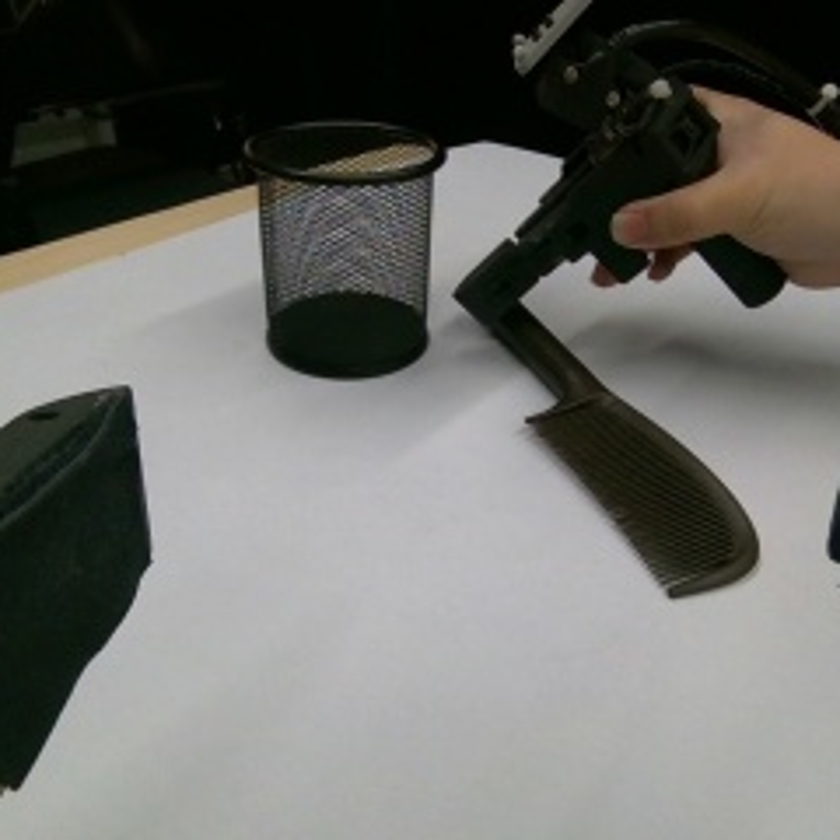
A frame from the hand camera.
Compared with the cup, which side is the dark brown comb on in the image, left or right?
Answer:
right
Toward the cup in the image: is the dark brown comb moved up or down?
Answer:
up
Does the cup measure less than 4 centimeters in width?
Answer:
no
